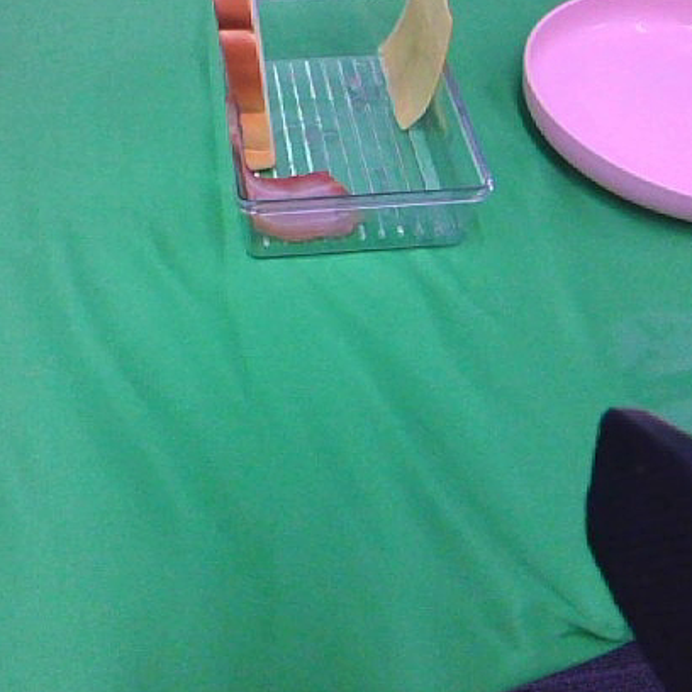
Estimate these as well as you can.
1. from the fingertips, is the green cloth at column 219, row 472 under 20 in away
Yes
